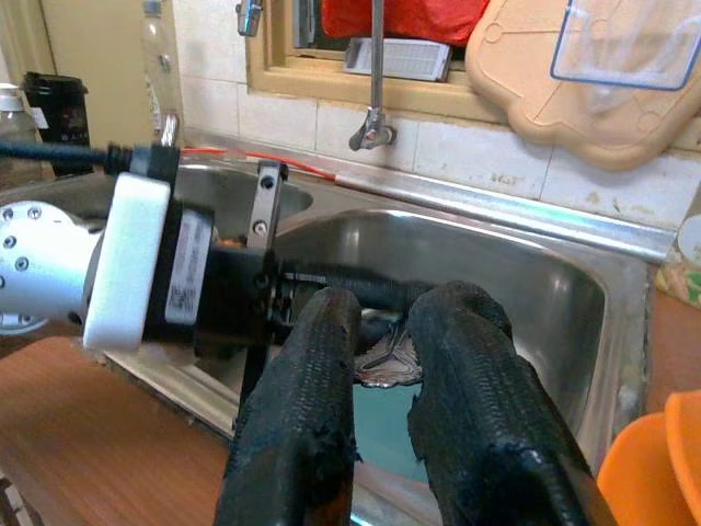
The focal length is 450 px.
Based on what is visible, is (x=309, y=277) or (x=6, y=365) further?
(x=6, y=365)

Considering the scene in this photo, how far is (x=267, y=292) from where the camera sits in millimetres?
171

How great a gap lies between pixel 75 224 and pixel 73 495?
14.1cm

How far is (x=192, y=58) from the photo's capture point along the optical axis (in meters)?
0.880

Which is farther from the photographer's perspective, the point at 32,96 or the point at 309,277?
the point at 32,96

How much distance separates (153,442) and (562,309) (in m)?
0.414

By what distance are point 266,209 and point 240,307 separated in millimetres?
41

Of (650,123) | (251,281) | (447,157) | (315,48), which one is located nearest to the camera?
(251,281)

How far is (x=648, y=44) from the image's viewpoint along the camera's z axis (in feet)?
1.438

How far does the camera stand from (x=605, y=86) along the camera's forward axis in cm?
46.1

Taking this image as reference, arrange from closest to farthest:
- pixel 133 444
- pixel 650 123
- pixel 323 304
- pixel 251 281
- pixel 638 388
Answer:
pixel 323 304
pixel 251 281
pixel 133 444
pixel 638 388
pixel 650 123

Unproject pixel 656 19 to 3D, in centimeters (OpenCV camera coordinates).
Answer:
(30.1, -23.7, 43.1)

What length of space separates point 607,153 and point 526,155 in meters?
0.097

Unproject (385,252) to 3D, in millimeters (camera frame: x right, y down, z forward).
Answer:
(48, -10, 605)

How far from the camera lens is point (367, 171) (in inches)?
27.45

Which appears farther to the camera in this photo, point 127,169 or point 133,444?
point 133,444

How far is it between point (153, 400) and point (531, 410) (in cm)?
28.3

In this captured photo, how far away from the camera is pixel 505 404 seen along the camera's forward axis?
61mm

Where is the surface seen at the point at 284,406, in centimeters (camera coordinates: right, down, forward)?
(-0.9, 2.1, 6.2)

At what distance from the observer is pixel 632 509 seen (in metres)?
0.212

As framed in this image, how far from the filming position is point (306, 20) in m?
0.774

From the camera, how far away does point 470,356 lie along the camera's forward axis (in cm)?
7.0
